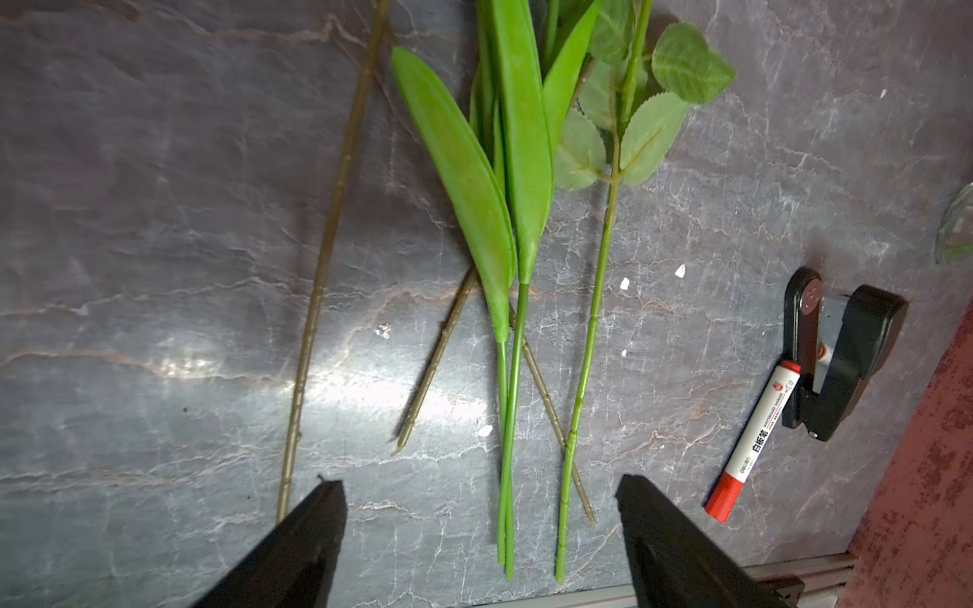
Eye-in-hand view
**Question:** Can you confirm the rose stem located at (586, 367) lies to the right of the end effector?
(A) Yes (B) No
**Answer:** A

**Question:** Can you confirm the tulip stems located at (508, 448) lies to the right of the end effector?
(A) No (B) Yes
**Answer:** B

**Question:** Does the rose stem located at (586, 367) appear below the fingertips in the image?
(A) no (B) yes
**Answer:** A

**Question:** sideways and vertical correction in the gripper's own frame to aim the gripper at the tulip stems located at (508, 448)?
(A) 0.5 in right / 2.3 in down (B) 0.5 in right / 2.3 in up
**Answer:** A

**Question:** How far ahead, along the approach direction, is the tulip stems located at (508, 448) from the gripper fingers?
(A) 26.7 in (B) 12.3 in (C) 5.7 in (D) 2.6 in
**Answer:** D

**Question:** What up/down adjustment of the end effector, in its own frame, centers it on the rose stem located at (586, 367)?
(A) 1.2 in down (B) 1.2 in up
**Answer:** A

